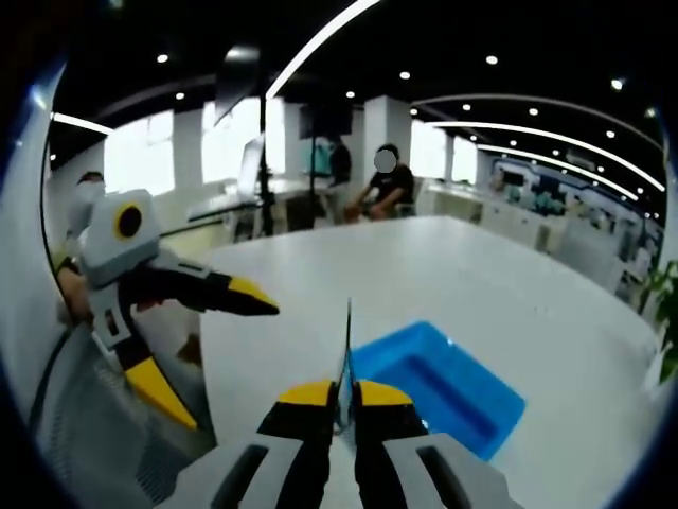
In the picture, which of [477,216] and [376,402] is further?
[477,216]

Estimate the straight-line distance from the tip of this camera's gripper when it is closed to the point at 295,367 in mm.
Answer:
157

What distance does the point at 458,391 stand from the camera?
20.7 cm

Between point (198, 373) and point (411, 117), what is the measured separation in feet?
14.436

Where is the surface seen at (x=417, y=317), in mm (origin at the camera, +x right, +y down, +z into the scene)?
(125, 78, 350)

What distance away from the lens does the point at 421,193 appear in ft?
9.270

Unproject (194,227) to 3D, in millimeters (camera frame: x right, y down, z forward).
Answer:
(-2694, -788, 3410)

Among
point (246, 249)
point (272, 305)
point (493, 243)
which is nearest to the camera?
point (272, 305)

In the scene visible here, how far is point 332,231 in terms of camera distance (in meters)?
0.760

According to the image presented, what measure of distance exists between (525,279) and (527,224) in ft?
6.509

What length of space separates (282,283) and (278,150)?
12.693 feet

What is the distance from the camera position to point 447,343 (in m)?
0.227

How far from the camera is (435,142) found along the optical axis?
4328 millimetres

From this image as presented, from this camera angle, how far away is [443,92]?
2.743m

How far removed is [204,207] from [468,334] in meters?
0.902

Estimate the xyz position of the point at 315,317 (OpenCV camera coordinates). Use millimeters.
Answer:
(-42, 74, 348)

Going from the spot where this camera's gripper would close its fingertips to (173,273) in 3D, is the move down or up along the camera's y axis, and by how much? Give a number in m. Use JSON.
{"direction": "up", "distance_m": 0.060}

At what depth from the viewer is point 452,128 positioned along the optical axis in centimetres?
426.5

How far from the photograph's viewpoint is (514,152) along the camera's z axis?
3984 mm

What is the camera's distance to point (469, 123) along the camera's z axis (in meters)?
3.500

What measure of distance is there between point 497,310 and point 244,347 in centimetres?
45.1

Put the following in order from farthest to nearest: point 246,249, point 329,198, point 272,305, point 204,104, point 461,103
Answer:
point 461,103 → point 204,104 → point 329,198 → point 246,249 → point 272,305

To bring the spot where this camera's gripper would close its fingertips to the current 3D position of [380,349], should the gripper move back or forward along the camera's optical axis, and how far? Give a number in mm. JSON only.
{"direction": "forward", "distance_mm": 108}

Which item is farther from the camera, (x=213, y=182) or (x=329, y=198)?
(x=213, y=182)

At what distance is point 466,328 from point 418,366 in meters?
0.130

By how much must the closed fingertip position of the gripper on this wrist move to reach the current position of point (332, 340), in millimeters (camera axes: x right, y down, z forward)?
(-18, 36, 177)

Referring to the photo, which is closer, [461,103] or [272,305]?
[272,305]
